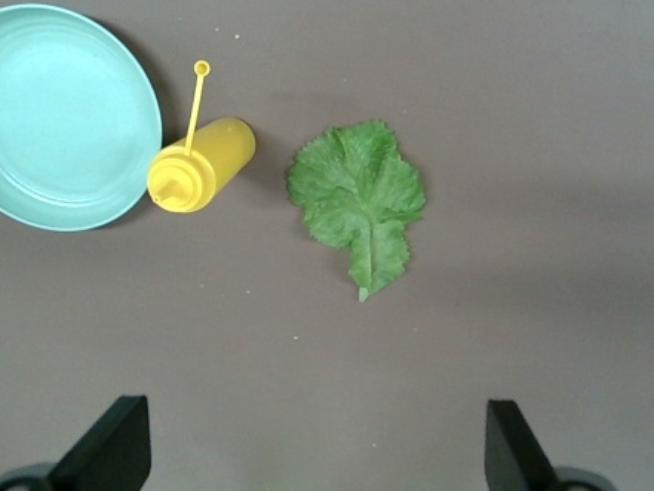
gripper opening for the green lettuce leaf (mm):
112
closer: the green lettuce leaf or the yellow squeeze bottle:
yellow squeeze bottle
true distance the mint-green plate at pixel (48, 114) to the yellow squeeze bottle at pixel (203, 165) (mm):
226
